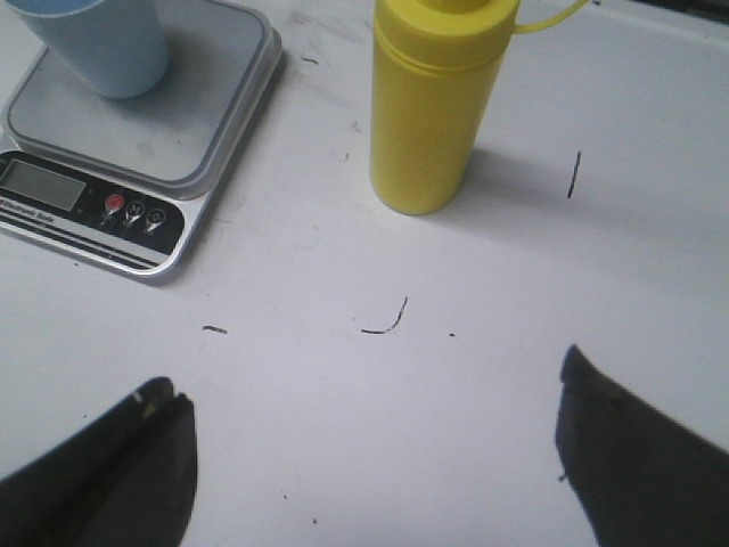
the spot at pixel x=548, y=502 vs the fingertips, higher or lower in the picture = Lower.
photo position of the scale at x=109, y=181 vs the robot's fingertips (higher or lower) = Higher.
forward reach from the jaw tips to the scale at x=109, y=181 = 259 millimetres.
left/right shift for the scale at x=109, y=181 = 167 millimetres left.
